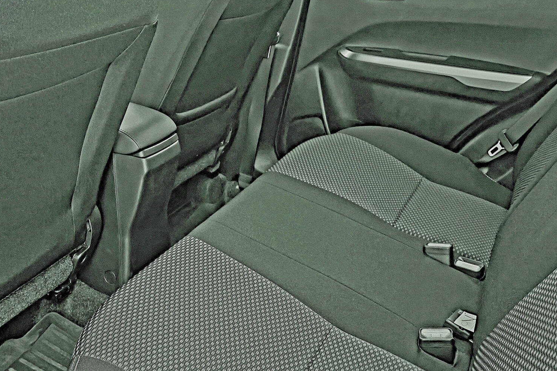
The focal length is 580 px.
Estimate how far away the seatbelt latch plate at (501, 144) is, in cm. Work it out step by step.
Edges: (506, 129), (490, 158)
Actual size ≈ 8.4 cm
Apparent size = sqrt((506 - 490)^2 + (158 - 129)^2) = 33 px
Depth = focal length * actual size / apparent size = 580 * 8.4 / 33 = 147.6 cm
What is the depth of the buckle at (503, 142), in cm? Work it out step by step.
Edges: (506, 129), (490, 158)
Actual size ≈ 8.4 cm
Apparent size = sqrt((506 - 490)^2 + (158 - 129)^2) = 33 px
Depth = focal length * actual size / apparent size = 580 * 8.4 / 33 = 147.6 cm
